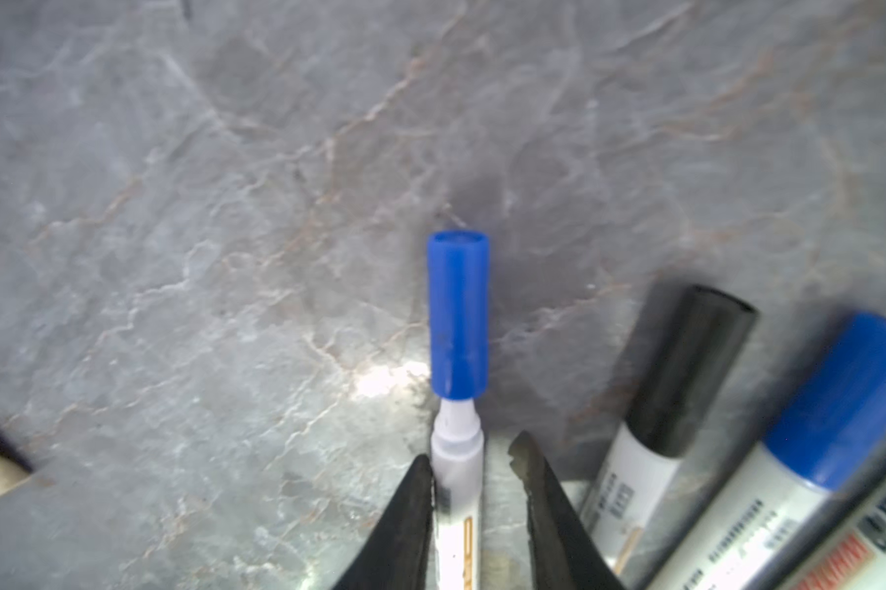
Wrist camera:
If the picture were mirrored horizontally, on which side of the blue cap at (820, 438) would the black cap at (652, 424) show up, right or left?
Right.
Scanning the picture right to left like Arabic text, which would you reach first, the black cap at (652, 424) or the blue cap at (820, 438)?
The blue cap.
